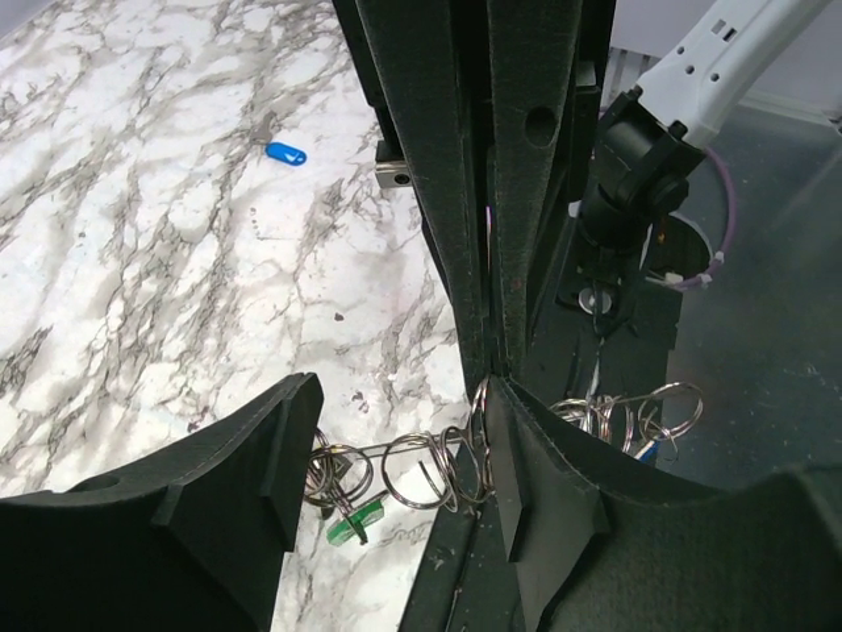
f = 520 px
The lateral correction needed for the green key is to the left.
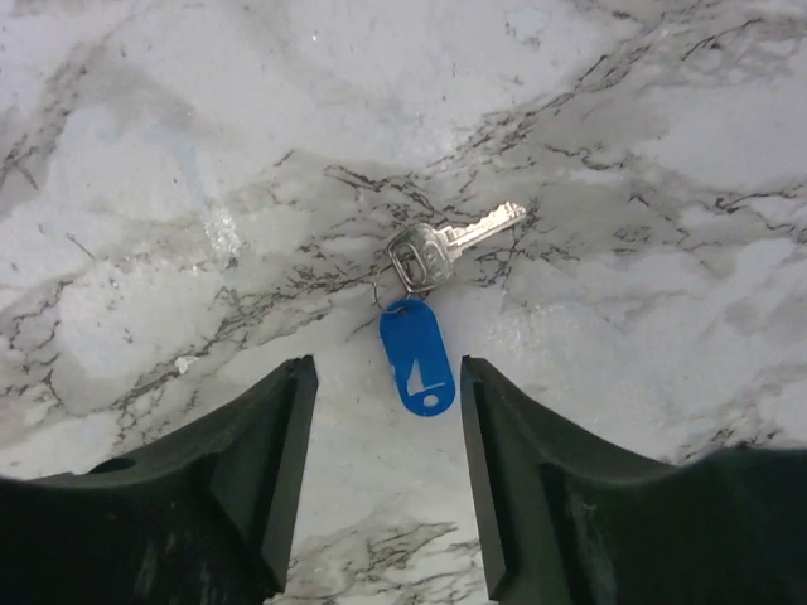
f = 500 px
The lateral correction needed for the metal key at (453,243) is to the right.
